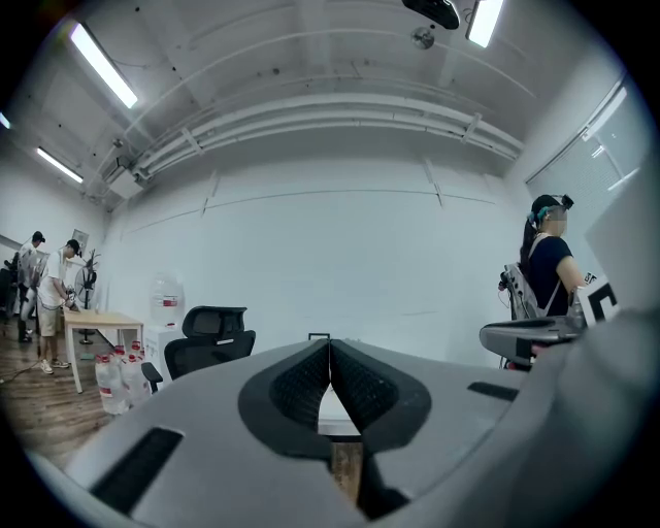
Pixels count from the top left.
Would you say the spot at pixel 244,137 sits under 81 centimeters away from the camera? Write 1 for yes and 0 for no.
0
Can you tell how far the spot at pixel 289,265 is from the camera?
I'd say 124 centimeters.
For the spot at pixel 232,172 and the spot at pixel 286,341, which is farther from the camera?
It would be the spot at pixel 232,172.
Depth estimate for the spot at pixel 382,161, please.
Looks like 146 centimeters.
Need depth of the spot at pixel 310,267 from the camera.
Depth: 122 centimeters.
